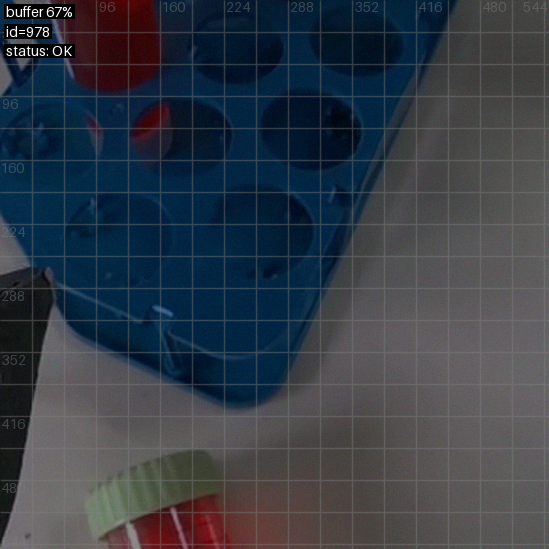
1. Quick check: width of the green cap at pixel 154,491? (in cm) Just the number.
1.1
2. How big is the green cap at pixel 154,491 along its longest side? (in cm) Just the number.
3.1
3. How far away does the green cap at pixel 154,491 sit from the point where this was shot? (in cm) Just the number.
17.0
